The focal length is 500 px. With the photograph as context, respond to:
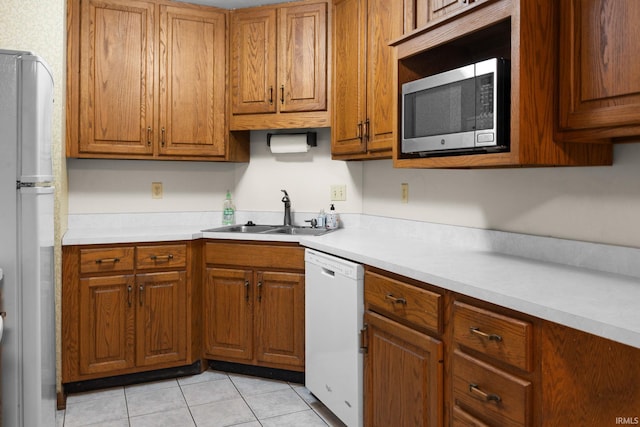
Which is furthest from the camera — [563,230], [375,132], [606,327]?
[375,132]

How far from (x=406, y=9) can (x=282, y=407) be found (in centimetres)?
207

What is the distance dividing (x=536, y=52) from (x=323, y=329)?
1557 millimetres

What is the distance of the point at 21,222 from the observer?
63.2 inches

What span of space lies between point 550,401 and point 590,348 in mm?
173

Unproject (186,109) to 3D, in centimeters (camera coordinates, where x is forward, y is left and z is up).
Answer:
(315, 85, 66)

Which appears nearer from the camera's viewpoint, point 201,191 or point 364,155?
point 364,155

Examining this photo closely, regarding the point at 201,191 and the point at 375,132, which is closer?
the point at 375,132

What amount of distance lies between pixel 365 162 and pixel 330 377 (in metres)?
1.41

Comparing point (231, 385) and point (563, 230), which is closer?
point (563, 230)

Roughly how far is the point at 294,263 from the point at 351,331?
27.9 inches

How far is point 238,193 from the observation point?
3584 mm

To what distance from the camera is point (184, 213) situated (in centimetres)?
348

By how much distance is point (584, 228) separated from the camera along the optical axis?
5.87 feet

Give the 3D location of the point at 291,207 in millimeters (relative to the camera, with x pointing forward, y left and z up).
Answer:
(3443, 197, 42)

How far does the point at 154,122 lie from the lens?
3.09m

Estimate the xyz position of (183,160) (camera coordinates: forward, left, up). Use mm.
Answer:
(3242, 890, 345)

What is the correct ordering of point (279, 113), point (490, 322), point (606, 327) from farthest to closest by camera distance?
point (279, 113) → point (490, 322) → point (606, 327)

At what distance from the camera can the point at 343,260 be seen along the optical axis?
2.25 meters

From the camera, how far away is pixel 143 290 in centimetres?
283

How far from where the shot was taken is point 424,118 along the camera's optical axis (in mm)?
2055

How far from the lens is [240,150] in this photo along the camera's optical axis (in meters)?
3.41

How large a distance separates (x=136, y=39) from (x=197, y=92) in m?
0.46
